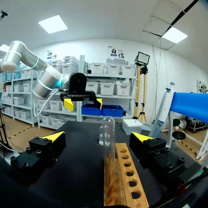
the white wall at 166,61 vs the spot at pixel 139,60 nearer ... spot at pixel 139,60
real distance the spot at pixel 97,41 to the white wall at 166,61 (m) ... 2.26
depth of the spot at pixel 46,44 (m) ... 2.16
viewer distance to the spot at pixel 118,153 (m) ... 0.23
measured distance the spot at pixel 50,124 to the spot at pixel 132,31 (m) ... 3.21
